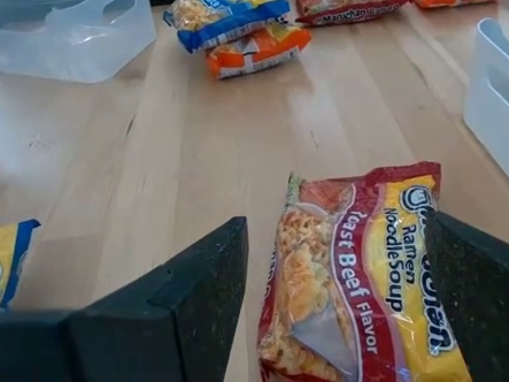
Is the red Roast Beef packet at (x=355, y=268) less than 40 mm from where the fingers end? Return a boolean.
false
